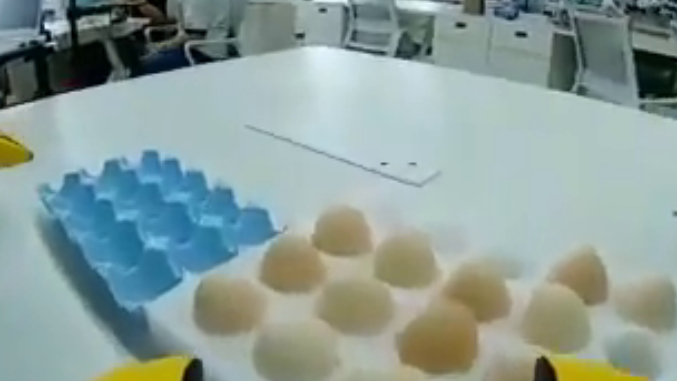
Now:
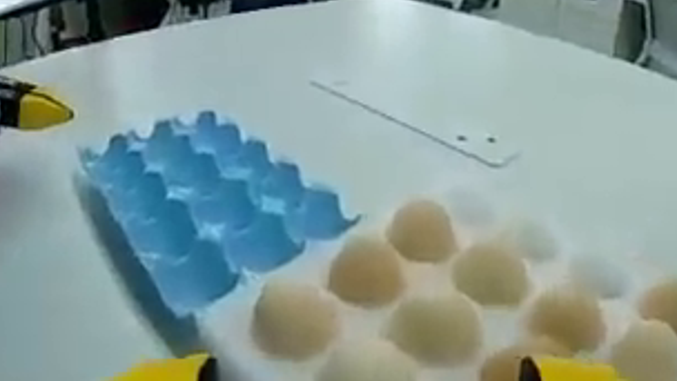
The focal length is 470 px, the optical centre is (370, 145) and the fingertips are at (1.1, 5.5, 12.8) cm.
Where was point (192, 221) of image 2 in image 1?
[139, 236]
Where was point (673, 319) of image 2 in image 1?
[580, 289]
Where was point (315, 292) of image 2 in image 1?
[247, 283]
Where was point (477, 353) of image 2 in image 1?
[393, 323]
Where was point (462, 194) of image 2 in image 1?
[379, 203]
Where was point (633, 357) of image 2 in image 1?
[542, 322]
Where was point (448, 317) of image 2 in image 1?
[366, 297]
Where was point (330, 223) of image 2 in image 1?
[262, 234]
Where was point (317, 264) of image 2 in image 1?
[249, 262]
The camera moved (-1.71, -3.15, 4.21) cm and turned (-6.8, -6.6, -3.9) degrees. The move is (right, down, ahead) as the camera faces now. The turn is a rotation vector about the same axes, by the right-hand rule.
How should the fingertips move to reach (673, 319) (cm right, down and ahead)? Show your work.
In image 1: (580, 289)
Lens distortion: too large to triangulate
Depth ≈ 21.3 cm
Right of the camera ≈ 17.2 cm
Down from the camera ≈ 9.9 cm
From the fingertips = (right, down, depth) - fingertips = (17.2, 9.9, 21.3) - (1.1, 5.5, 12.8) = (16.1, 4.4, 8.5) cm
Would closing now pinch that exact spot? no
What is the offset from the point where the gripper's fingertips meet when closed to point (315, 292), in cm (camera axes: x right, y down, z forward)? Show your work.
In image 1: (247, 283)
Lens distortion: small
With the camera's turn undone = (247, 283) rotated by (6.8, 6.6, 3.9) degrees = (299, 215)
Parallax in y = 215 - 292 = -77 px
Pixels from centre = 215 - 145 = 70 px
Depth = (focal length · move down - pixels from centre · move ahead) / parallax = (470 · (-3.15) - 70 · 4.21) / (-77) = (-1480.5 - 294.7) / (-77) = -1775.2 / (-77) = 23.1 cm
Right of the camera ≈ -2.8 cm
Down from the camera ≈ 7.5 cm
From the fingertips = (right, down, depth) - fingertips = (-2.8, 7.5, 23.1) - (1.1, 5.5, 12.8) = (-3.9, 2.0, 10.3) cm
Would closing now pinch that exact spot? no
